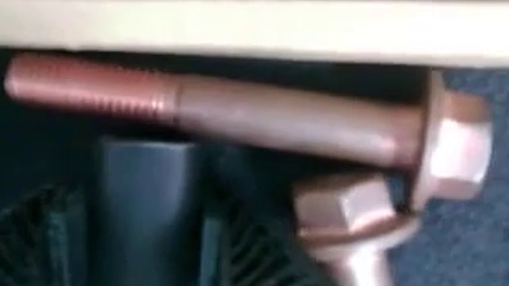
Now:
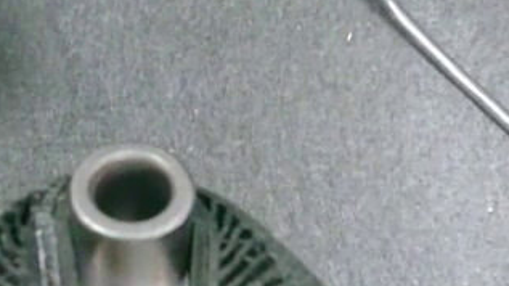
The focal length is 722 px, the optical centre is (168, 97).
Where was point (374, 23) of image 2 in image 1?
out of view
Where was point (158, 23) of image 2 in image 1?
out of view
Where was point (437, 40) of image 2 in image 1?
out of view
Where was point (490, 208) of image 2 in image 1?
out of view
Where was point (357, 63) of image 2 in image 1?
out of view
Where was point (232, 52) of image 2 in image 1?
out of view
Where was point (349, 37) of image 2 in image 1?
out of view
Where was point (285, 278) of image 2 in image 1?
on the gripper
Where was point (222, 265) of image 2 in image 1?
on the gripper
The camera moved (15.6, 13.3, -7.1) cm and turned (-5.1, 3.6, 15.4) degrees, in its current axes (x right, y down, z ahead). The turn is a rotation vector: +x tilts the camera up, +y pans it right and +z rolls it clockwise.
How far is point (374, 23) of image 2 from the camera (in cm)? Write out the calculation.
Match in image 1: out of view, so can't triangulate
Depth: about 18.3 cm
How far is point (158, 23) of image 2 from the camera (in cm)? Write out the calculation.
Match in image 1: out of view, so can't triangulate
Depth: about 18.7 cm
